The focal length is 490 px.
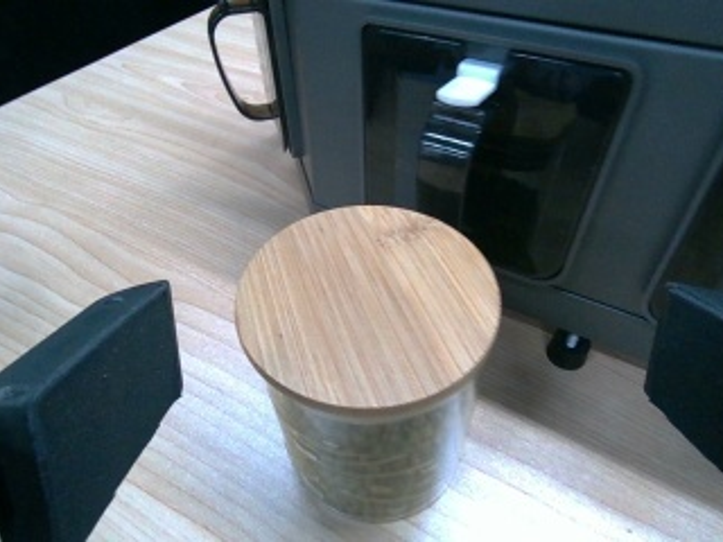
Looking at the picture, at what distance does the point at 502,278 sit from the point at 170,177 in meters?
0.220

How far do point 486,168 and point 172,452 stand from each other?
15.5 cm

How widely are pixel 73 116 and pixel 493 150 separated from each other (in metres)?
0.344

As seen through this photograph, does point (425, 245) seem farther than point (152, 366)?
Yes

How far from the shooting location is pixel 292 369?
4.34 inches

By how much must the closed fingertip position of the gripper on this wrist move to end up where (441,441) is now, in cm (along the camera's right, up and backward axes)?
(1.1, -3.9, -1.7)

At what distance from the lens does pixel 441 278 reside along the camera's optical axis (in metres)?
0.127

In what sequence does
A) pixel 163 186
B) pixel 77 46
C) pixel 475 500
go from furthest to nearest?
pixel 77 46
pixel 163 186
pixel 475 500

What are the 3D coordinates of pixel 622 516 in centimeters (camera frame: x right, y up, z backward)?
(8.9, -8.3, -16.5)

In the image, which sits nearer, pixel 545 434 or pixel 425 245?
pixel 425 245

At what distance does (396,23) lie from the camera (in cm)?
14.9

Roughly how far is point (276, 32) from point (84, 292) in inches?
6.17

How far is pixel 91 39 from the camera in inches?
42.88

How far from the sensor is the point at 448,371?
0.109 metres

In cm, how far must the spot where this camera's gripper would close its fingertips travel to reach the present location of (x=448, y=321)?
1.3

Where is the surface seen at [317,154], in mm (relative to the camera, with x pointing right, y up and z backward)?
(-18, 48, -204)

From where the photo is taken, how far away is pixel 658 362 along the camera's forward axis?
0.084m

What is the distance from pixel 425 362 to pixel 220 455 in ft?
0.367

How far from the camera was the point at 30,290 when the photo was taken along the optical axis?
0.248 meters

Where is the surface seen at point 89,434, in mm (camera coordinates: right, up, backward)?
(-35, -21, -64)

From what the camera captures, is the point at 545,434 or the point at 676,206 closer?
the point at 676,206

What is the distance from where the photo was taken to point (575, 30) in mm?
129

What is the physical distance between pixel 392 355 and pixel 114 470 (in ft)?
0.198

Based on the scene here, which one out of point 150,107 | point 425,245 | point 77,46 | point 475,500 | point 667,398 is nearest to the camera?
point 667,398

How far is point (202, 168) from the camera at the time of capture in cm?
31.6

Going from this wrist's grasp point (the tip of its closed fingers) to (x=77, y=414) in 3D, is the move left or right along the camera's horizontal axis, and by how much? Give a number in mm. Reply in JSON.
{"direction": "left", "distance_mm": 46}

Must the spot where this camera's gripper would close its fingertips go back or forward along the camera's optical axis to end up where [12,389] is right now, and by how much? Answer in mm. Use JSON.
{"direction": "back", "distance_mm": 56}
